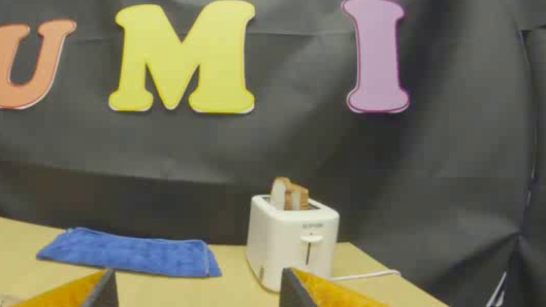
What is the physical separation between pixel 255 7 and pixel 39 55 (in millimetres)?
620

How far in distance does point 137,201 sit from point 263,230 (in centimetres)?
34.2

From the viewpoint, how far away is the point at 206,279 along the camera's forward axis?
57.5 centimetres

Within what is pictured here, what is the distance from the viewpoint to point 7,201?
0.698m

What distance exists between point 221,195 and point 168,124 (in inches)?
8.88

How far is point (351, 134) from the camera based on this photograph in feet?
2.399

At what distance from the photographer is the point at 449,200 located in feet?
2.419

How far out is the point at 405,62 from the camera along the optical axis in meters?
0.699

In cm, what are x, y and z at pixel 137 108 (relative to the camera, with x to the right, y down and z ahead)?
(-32.2, -12.1, 73.3)

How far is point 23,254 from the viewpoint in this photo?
499 millimetres

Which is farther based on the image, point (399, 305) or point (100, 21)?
point (100, 21)

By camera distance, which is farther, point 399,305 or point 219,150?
point 219,150

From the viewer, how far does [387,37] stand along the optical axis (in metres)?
0.687

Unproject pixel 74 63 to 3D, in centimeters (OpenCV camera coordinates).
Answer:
(-51.3, -26.8, 71.8)

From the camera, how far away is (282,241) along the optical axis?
1.727 ft

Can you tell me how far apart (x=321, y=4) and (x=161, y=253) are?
0.740 metres

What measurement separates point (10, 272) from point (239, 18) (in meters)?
0.798

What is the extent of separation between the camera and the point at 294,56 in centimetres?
72.0

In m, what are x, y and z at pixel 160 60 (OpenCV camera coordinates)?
(-0.266, -0.256, 0.729)

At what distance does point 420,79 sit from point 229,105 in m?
0.459
